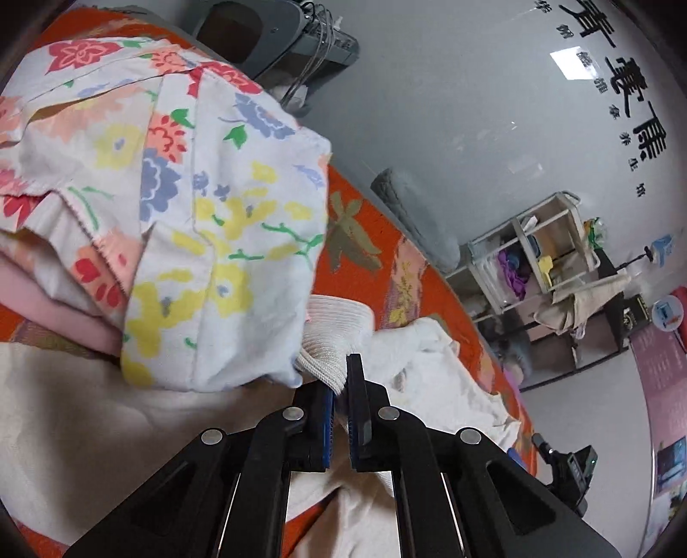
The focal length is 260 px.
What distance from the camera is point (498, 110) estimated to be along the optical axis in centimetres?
67.3

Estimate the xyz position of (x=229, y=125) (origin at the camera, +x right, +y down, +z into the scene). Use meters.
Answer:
(-0.068, -0.100, 0.126)

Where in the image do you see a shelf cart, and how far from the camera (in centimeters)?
(537, 253), 84.3 centimeters

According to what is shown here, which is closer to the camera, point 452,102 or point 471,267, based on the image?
point 452,102

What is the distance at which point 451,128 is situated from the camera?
791 millimetres

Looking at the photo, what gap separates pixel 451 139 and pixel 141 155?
1028 mm

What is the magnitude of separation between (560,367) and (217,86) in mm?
1772

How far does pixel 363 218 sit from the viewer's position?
316 millimetres

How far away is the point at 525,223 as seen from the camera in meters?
0.839

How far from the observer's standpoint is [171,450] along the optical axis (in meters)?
0.102

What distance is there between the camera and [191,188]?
0.109 metres

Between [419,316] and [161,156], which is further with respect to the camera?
[419,316]

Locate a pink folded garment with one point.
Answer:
[56, 313]

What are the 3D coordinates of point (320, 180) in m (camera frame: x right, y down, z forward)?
(-0.014, -0.075, 0.166)

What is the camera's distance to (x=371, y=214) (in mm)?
331

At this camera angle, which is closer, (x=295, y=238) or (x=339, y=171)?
(x=295, y=238)

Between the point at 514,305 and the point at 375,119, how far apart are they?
0.980m

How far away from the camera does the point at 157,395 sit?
0.105 m

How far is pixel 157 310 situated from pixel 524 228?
1106 mm
